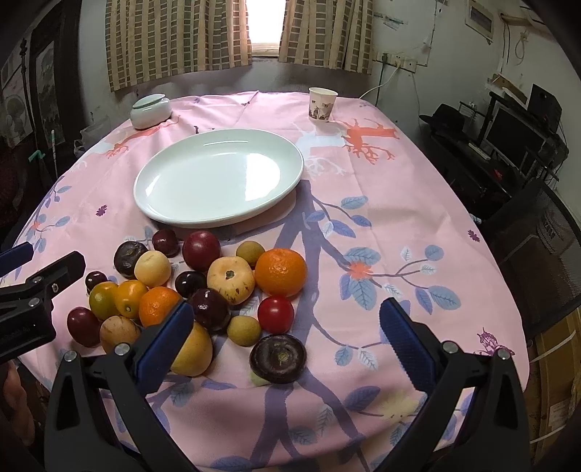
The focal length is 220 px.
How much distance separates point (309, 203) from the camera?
11.61 inches

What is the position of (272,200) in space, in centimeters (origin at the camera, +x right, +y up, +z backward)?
(-1.7, 4.0, -24.2)

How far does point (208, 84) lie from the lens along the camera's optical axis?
1000 mm

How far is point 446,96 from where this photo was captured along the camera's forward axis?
0.910 m

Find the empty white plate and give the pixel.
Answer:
(156, 214)

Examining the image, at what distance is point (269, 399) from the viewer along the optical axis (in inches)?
4.97

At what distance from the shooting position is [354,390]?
0.134m

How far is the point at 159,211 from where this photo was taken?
0.857ft

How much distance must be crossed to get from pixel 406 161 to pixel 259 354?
16.23 inches

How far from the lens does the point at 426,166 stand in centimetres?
38.8

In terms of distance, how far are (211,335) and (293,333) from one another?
0.071m

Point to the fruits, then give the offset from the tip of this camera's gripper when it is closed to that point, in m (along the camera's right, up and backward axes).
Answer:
(203,291), offset (-0.066, -0.005, -0.033)

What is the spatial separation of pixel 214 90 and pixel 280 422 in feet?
4.579

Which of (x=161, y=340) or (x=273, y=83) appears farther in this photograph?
(x=273, y=83)

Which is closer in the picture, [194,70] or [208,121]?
[208,121]

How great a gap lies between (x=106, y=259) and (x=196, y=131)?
35.3 cm

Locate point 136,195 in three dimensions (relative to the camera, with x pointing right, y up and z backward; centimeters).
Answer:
(-20.3, 5.7, -24.7)

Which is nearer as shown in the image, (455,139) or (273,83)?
(455,139)

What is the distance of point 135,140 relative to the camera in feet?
1.466
